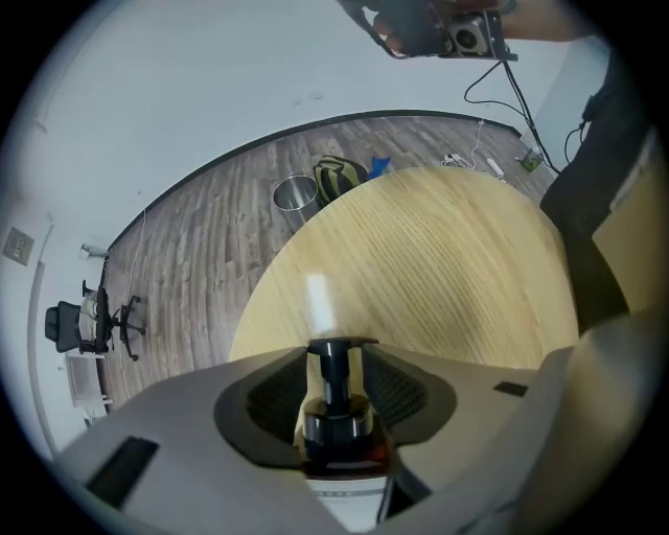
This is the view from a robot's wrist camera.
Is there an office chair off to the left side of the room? Yes, there is a black office chair on the left.
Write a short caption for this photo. Gripper holding a bottle near a round table
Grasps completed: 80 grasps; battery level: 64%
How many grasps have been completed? 80 grasps have been completed.
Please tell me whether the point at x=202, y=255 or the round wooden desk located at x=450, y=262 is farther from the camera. The point at x=202, y=255.
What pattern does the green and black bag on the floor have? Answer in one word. Striped
